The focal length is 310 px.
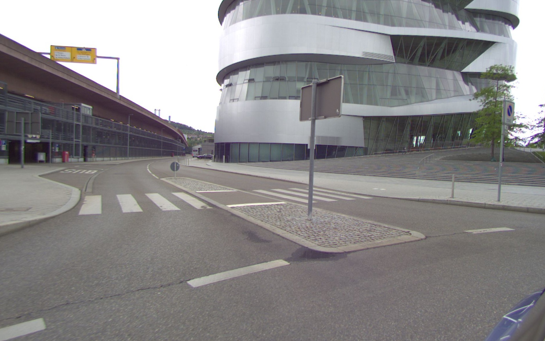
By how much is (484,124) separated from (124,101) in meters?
62.1

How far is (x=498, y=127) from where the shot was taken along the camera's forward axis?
39.9 metres

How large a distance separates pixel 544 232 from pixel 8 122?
104 ft

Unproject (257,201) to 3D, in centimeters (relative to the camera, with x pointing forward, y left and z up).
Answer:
(1015, 49, -100)

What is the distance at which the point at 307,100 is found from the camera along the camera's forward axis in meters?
8.23

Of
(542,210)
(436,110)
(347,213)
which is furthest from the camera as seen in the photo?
(436,110)

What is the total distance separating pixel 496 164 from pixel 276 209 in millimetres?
37998

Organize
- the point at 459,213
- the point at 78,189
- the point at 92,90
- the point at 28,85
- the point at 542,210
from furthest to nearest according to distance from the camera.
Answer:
the point at 92,90
the point at 28,85
the point at 78,189
the point at 542,210
the point at 459,213

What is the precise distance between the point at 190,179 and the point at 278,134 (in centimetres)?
3907

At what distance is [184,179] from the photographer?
1852 centimetres

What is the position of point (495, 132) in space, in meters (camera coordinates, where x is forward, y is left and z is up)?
(42.10, -30.09, 4.97)

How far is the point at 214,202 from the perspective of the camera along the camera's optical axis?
9.93 m

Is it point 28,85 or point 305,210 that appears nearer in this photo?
point 305,210

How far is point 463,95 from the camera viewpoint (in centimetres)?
6794

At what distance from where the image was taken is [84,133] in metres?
45.6

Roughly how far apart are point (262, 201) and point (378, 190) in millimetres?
7165

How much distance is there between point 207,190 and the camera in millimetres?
12970

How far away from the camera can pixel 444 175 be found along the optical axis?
30822 millimetres

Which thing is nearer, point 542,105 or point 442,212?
point 442,212

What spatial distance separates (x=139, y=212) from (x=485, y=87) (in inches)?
1942

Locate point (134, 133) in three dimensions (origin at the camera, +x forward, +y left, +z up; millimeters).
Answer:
(62482, 28357, 7393)

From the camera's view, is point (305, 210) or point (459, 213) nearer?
point (305, 210)

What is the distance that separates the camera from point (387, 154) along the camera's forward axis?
5505cm
